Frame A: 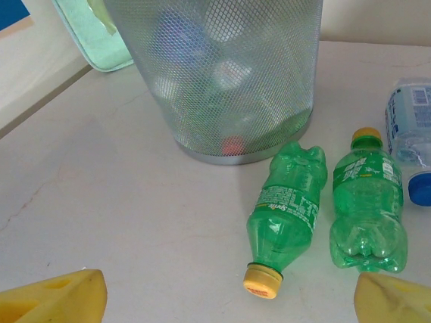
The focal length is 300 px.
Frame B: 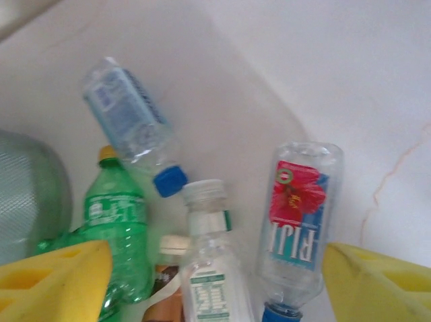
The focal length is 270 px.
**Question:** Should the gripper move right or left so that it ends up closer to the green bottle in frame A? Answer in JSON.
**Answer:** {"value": "right"}

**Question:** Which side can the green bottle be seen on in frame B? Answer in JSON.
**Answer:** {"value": "left"}

